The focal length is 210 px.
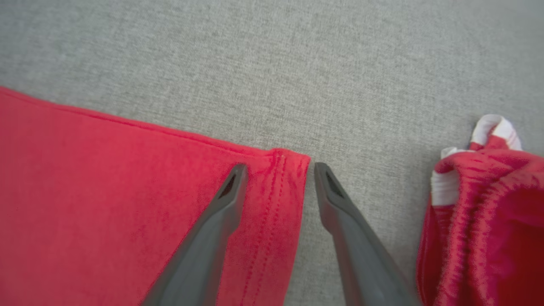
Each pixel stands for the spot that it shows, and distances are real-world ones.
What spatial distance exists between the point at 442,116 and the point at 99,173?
188 mm

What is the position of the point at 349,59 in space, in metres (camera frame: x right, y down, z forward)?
(0.047, -0.054, 0.122)

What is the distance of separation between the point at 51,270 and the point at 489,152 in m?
0.204

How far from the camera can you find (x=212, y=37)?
11.2 centimetres

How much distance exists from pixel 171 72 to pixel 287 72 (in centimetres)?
6.0

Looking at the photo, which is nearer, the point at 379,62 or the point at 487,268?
the point at 487,268

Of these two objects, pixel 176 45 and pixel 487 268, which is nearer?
pixel 487 268

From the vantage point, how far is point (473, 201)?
0.084m

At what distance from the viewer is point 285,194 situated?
4.06 inches

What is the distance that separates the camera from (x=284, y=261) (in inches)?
3.88

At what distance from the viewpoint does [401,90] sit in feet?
0.406

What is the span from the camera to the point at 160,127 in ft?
0.328

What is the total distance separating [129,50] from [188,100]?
0.133ft

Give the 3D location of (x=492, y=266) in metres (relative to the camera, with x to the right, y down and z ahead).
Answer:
(0.089, 0.046, 0.077)

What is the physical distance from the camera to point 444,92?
129 millimetres

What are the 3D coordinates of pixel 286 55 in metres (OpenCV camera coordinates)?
(0.009, -0.053, 0.117)

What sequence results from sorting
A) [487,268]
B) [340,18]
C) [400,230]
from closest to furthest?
[487,268] < [400,230] < [340,18]

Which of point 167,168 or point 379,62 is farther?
point 379,62

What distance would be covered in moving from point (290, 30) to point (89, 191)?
0.131 meters

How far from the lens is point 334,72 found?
0.119 metres

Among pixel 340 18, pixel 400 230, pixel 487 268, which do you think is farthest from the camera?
pixel 340 18

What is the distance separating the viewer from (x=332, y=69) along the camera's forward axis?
4.70 inches

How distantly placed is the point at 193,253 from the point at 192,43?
0.332 ft
